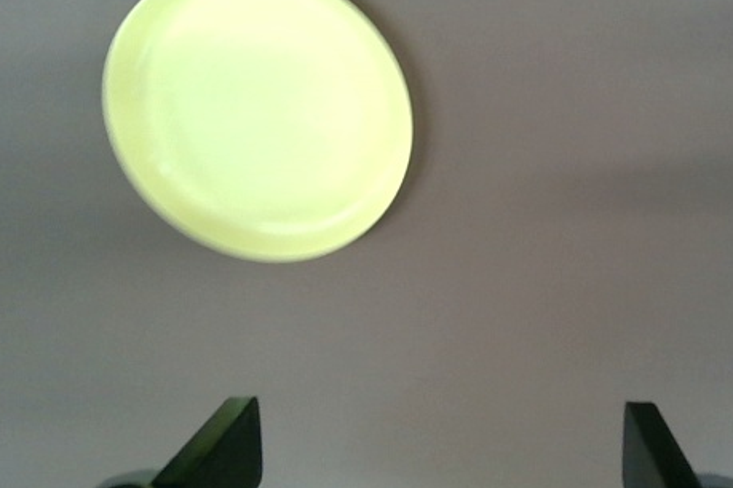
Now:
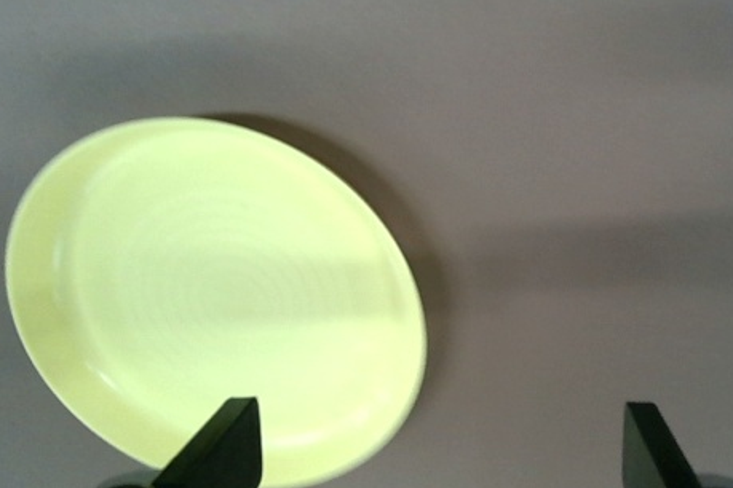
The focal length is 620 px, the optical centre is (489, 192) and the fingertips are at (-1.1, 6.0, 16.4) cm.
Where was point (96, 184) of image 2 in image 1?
[187, 4]
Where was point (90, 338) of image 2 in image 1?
[155, 133]
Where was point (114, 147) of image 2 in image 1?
out of view
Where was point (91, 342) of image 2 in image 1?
[155, 135]
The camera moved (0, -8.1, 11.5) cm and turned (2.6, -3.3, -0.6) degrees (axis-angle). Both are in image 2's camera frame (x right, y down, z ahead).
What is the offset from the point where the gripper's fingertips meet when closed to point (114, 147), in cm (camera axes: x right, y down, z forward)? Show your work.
In image 1: out of view, so can't triangulate
Depth by eye: about 24.9 cm
Right of the camera = (x - centre x) * depth / focal length = (114 - 489) * 24.9 / 620 = -15.1 cm
Down from the camera = (y - centre y) * depth / focal length = (147 - 192) * 24.9 / 620 = -1.8 cm
From the fingertips = (right, down, depth) - fingertips = (-15.1, -1.8, 24.9) - (-1.1, 6.0, 16.4) = (-14.0, -7.8, 8.5) cm
Between the fingers? no
